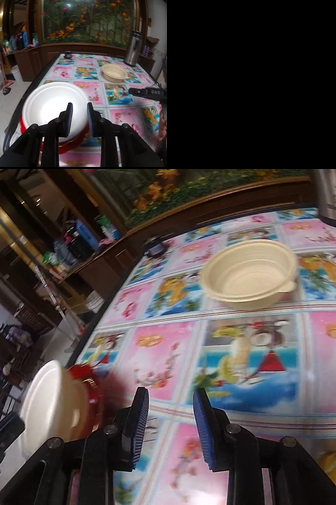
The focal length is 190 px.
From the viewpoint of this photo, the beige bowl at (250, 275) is 28.9 centimetres away.
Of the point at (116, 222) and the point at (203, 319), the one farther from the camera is the point at (116, 222).
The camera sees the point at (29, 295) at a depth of 289.9 centimetres.
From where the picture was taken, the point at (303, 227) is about 29.9 centimetres away.
